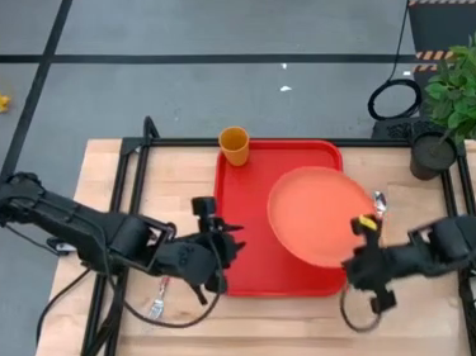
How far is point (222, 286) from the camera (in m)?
0.743
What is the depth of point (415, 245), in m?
0.635
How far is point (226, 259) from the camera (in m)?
0.685
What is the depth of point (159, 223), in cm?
65.3
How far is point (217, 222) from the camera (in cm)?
75.0
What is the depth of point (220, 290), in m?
0.744
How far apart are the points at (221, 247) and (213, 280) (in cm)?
9.2
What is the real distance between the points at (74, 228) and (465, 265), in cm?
60.4
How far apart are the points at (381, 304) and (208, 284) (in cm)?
31.9
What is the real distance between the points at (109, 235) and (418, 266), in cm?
48.1
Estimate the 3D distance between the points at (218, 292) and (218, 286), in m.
0.010
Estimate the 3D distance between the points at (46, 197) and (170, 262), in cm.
22.9
